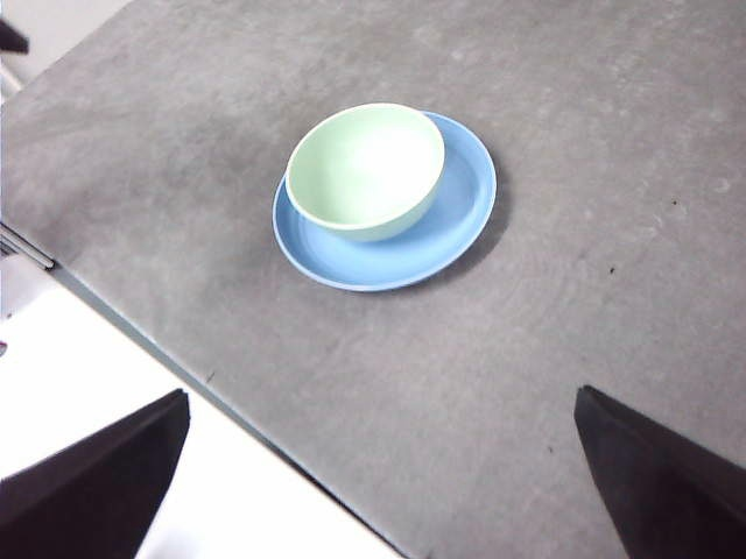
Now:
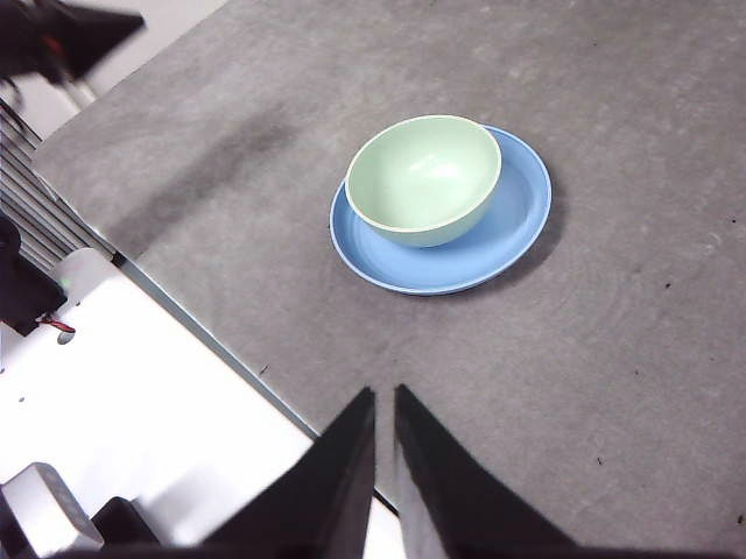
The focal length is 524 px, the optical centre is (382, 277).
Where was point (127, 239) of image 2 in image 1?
[59, 243]
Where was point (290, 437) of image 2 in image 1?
[242, 445]
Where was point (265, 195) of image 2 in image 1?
[204, 190]
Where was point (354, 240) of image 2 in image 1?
[300, 237]
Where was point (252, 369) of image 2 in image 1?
[198, 376]
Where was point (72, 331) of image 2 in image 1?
[5, 345]
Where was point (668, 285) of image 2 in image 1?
[612, 270]
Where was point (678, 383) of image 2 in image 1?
[624, 368]
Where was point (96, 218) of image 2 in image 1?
[24, 222]
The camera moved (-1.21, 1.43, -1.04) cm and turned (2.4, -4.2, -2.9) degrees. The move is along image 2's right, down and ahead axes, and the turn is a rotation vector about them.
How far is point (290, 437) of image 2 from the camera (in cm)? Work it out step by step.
Same point in image 1: (242, 445)
Lens distortion: small
Corrected for the turn = (242, 445) rotated by (-2.4, 4.2, 2.9) degrees = (272, 460)
Disparity in y = 460 - 437 = 23 px
Pixels from centre = 460 - 277 = 183 px
Depth = (focal length * move down - pixels from centre * move ahead) / disparity = (524 * 1.43 - 183 * (-1.04)) / 23 = (749.32 - (-190.32)) / 23 = 939.64 / 23 = 40.9 cm
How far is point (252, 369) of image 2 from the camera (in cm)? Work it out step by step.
Same point in image 1: (198, 376)
Lens distortion: small
Corrected for the turn = (198, 376) rotated by (-2.4, 4.2, 2.9) degrees = (234, 388)
Disparity in y = 388 - 369 = 19 px
Pixels from centre = 388 - 277 = 111 px
Depth = (focal length * move down - pixels from centre * move ahead) / disparity = (524 * 1.43 - 111 * (-1.04)) / 19 = (749.32 - (-115.44)) / 19 = 864.76 / 19 = 45.5 cm
